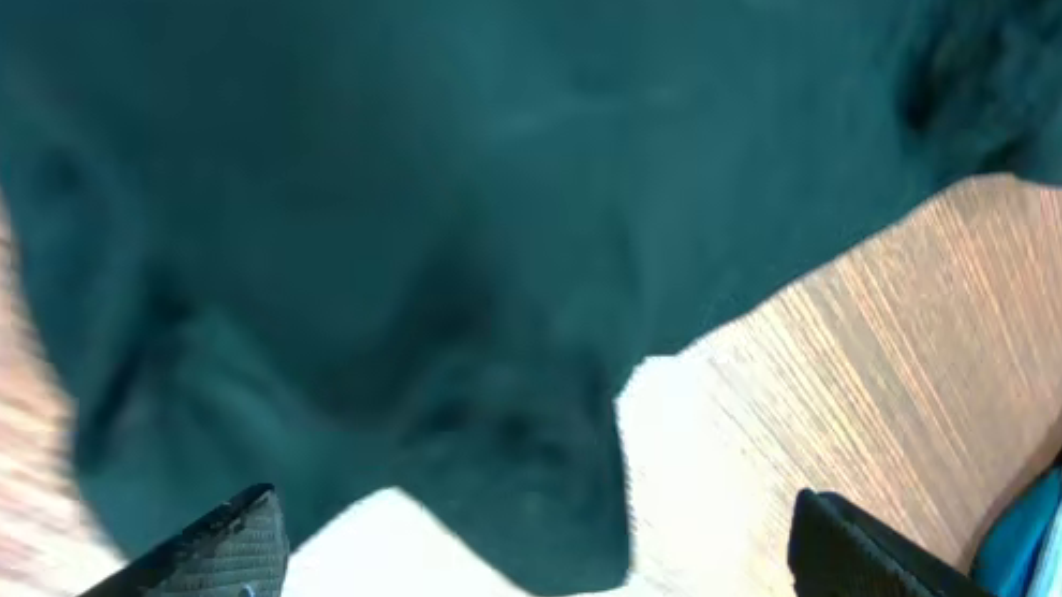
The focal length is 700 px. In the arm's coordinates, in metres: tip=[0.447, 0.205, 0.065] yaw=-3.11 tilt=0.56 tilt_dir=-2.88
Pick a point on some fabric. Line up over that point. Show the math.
Fabric: at (434, 136)
Going straight down, the gripper lands at: (385, 341)
Error right in the picture ≈ 0.013 m
Error up in the picture ≈ 0.045 m
Picture right, in the arm's axes = (cos(yaw), sin(yaw)) = (cos(-3.11), sin(-3.11)) = (-1.000, -0.032)
Picture up, in the arm's axes = (-sin(yaw), cos(yaw)) = (0.032, -1.000)
Move = error right × picture right + error up × picture up = 0.013 × (-1.000, -0.032) + 0.045 × (0.032, -1.000) = (-0.012, -0.045) m
Target = tip + move = (0.447, 0.205) + (-0.012, -0.045) = (0.435, 0.160) m
Distance to move = √((-0.012)² + (-0.045)²) = 0.047 m
Already lined up (within 0.02 m)? 0.047 ≥ 0.02, so no
